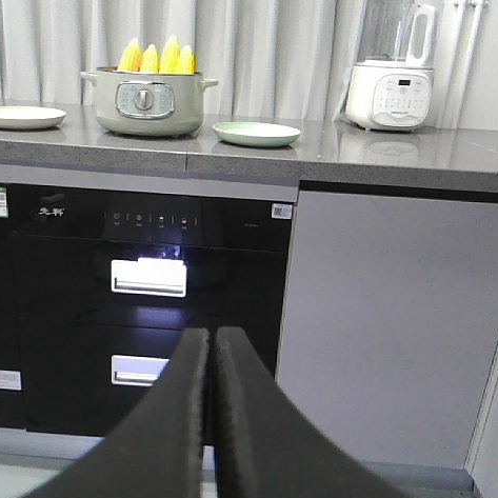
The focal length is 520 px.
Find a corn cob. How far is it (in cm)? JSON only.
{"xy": [150, 57], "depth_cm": 123.8}
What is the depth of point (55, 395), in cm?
125.1
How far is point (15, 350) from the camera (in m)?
1.210
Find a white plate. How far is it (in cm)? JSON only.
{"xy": [267, 137], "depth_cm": 107.4}
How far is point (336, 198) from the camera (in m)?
1.036
